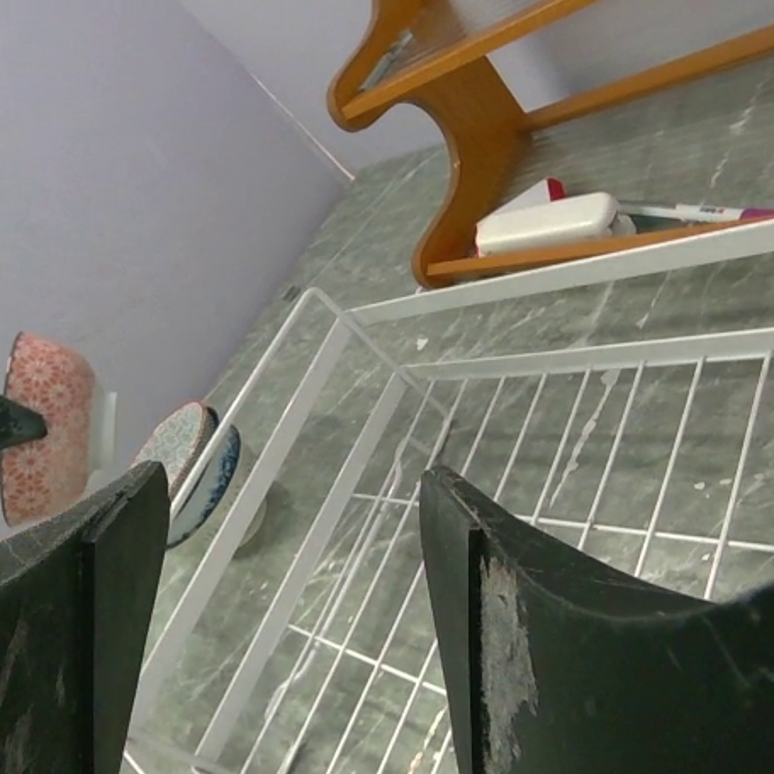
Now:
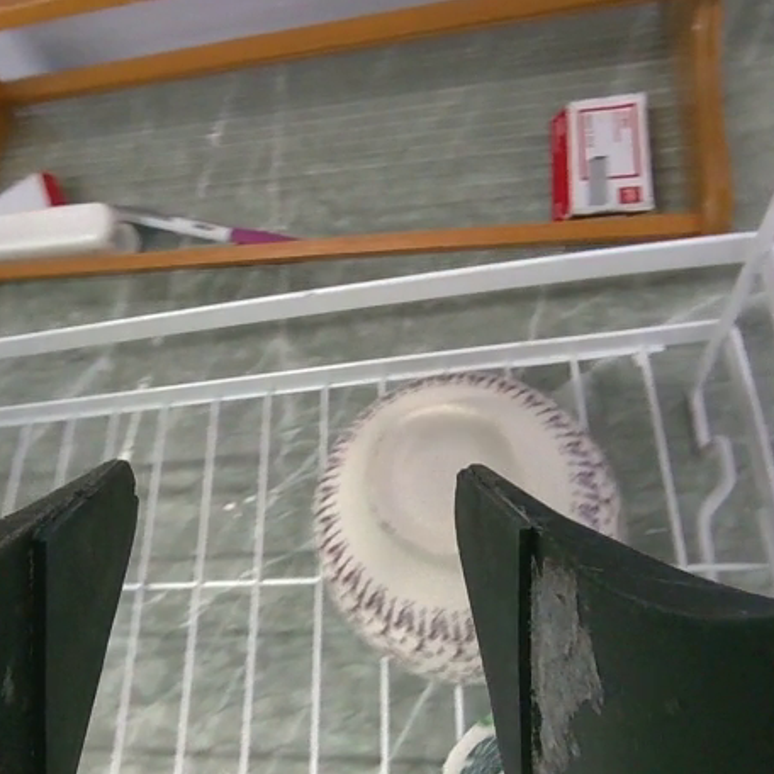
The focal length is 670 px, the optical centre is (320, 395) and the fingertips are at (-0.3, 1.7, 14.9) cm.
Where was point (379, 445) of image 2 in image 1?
out of view
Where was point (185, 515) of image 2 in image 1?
[644, 488]
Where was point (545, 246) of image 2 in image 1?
out of view
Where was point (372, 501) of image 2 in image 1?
out of view
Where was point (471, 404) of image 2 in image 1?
out of view
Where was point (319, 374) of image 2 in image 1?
out of view
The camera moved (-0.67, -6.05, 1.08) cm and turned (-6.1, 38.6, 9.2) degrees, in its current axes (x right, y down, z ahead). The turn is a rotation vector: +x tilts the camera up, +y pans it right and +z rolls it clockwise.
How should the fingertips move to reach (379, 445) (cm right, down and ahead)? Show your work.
Same point in image 1: out of view, so can't triangulate
Depth by eye ≈ 21.4 cm
Right of the camera = (x - centre x) × depth / focal length = (379 - 320) × 21.4 / 670 = 1.9 cm
Down from the camera = (y - centre y) × depth / focal length = (445 - 395) × 21.4 / 670 = 1.6 cm
Offset = (right, down, depth) - fingertips = (1.9, 1.6, 21.4) - (-0.3, 1.7, 14.9) = (2.2, -0.1, 6.5) cm
Would the fingertips close on that exact spot? no
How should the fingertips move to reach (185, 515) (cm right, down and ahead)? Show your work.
Same point in image 1: (644, 488)
Lens distortion: small
Corrected for the turn = (644, 488) rotated by (6.1, -38.6, -9.2) degrees = (173, 396)
Disparity in y = 396 - 515 = -119 px
Pixels from centre = 396 - 395 = 1 px
Depth = (focal length × move down - pixels from centre × move ahead) / disparity = (670 × (-6.05) - 1 × 1.08) / (-119) = (-4053.5 - 1.08) / (-119) = -4054.58 / (-119) = 34.1 cm
Right of the camera = (x - centre x) × depth / focal length = (185 - 320) × 34.1 / 670 = -6.9 cm
Down from the camera = (y - centre y) × depth / focal length = (515 - 395) × 34.1 / 670 = 6.1 cm
Offset = (right, down, depth) - fingertips = (-6.9, 6.1, 34.1) - (-0.3, 1.7, 14.9) = (-6.6, 4.4, 19.2) cm
Would the fingertips close on that exact spot? no
